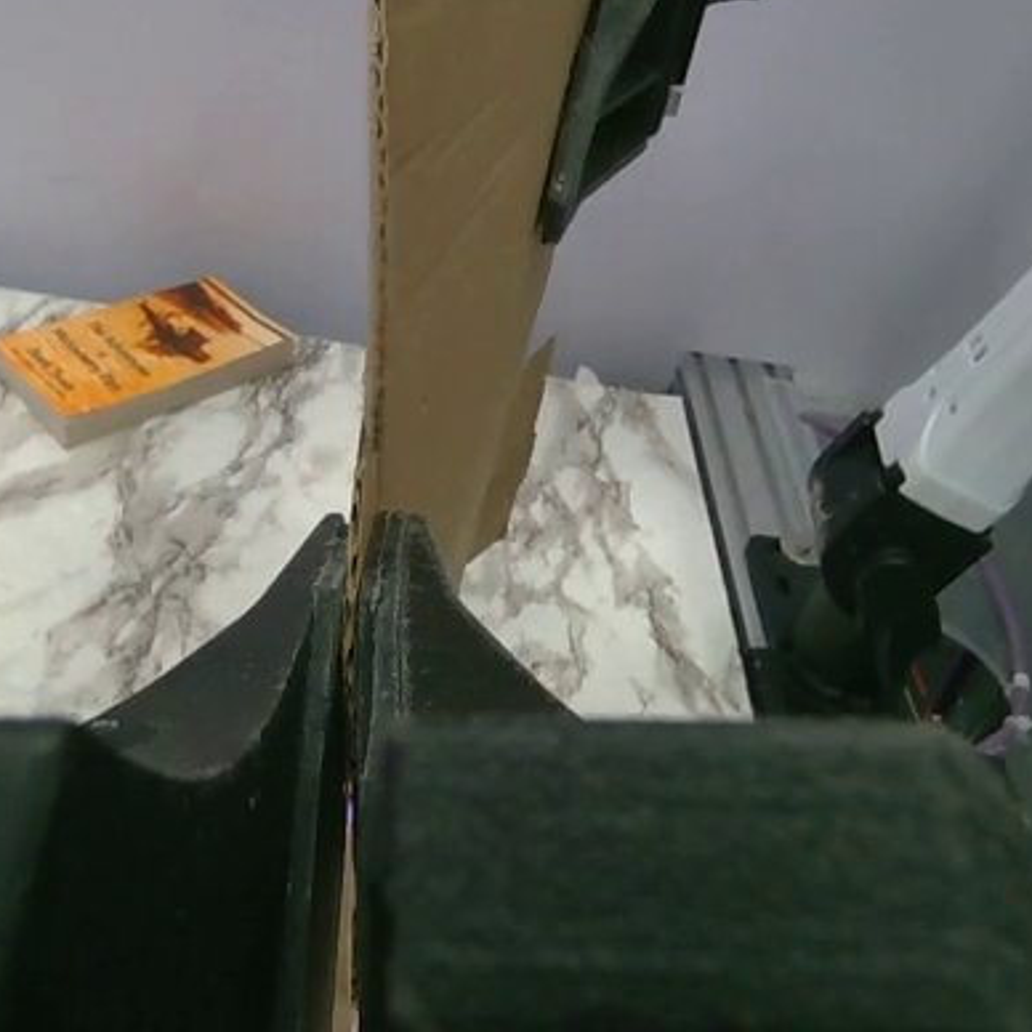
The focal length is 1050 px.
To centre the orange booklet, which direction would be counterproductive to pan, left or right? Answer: right
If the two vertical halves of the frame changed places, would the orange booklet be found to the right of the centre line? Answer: yes
